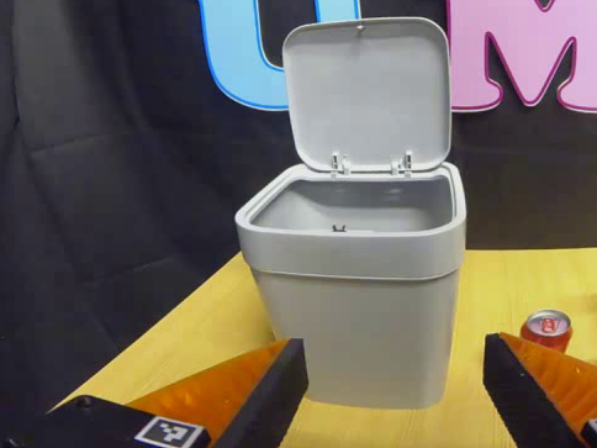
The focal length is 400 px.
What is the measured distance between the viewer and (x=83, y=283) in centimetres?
93.3

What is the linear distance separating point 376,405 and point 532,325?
0.730 feet

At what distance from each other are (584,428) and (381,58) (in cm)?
42.8

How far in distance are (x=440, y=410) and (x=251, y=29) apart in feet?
2.331

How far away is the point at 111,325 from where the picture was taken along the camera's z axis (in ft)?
3.376

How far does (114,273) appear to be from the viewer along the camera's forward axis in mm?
981

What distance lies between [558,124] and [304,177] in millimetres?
431

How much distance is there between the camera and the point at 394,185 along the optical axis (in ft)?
1.558

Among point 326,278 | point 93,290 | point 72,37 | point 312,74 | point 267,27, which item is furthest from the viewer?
point 93,290

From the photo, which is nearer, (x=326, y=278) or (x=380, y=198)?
(x=326, y=278)

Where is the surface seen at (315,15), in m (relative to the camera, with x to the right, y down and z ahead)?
(0.012, -0.374, 0.551)

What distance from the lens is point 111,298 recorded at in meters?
1.003

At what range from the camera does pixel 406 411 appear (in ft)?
1.440

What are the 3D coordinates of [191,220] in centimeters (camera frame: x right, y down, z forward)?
(-25.4, -0.3, 91.6)

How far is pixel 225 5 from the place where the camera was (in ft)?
1.906

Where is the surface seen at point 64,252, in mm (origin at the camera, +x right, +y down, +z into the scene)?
(-597, 109, 874)

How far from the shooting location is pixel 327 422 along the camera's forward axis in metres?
0.449

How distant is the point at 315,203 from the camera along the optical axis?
0.526m

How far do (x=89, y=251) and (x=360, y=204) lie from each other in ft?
2.467

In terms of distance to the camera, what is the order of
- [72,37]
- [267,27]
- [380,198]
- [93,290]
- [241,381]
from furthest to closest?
[93,290] > [72,37] > [267,27] > [380,198] > [241,381]

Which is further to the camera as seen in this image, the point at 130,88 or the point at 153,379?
the point at 130,88

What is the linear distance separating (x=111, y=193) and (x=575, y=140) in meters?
0.998
